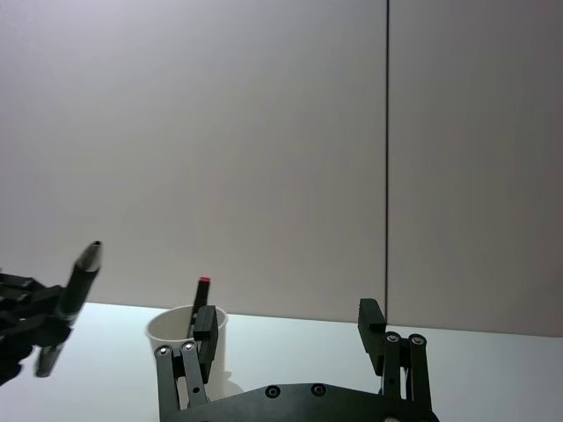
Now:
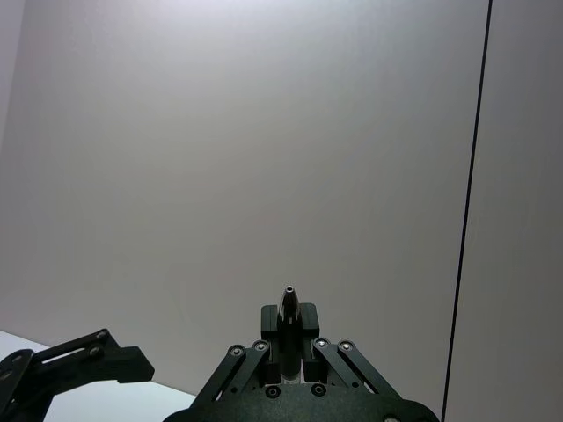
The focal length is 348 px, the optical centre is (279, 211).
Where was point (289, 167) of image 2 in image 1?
[219, 87]
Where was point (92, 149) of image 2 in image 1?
[19, 105]
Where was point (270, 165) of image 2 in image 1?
[200, 89]
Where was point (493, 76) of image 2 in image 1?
out of view
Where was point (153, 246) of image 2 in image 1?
[109, 189]
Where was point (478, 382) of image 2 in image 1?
[409, 246]
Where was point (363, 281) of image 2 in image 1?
[305, 182]
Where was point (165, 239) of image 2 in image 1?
[119, 180]
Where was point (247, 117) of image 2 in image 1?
[167, 43]
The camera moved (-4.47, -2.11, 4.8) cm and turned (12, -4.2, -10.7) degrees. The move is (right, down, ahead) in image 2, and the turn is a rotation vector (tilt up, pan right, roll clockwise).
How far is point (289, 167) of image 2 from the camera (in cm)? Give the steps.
In image 1: (219, 87)
Lens distortion: small
Corrected for the turn = (219, 87) rotated by (-12, 4.2, 10.7) degrees = (263, 159)
Shift in x = 263 − 289 = -26 px
Pixels from centre = 263 − 279 = -16 px
Depth = (focal length × move right − pixels from centre × move ahead) / shift = (348 × (-4.47) − (-16) × 4.8) / (-26) = (-1555.56 − (-76.8)) / (-26) = -1478.76 / (-26) = 56.9 cm
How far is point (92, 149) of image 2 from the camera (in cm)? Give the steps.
In image 1: (19, 105)
Lens distortion: small
Corrected for the turn = (19, 105) rotated by (-12, 4.2, 10.7) degrees = (83, 144)
Shift in x = 83 − 92 = -9 px, too small to triangulate
Depth ≈ 68.9 cm
